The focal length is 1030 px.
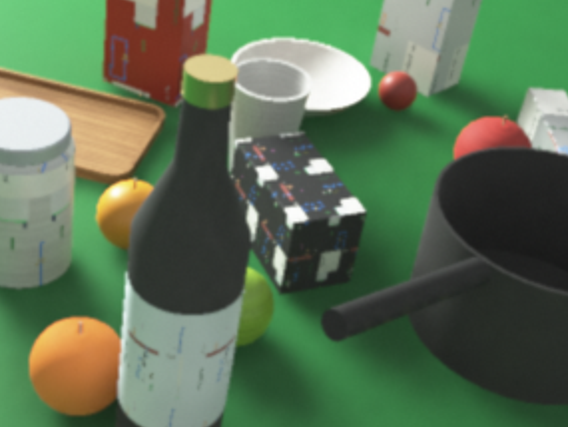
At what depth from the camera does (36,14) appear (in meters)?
1.238

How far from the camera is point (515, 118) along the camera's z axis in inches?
47.21

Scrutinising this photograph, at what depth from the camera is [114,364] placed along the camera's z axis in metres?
0.723

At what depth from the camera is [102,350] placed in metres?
0.720

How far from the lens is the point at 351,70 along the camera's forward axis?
1186 millimetres

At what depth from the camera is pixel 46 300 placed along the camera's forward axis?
2.757 ft

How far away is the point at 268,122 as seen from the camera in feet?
3.166

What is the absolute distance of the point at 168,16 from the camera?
3.467 ft

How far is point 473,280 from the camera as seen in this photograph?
2.504ft
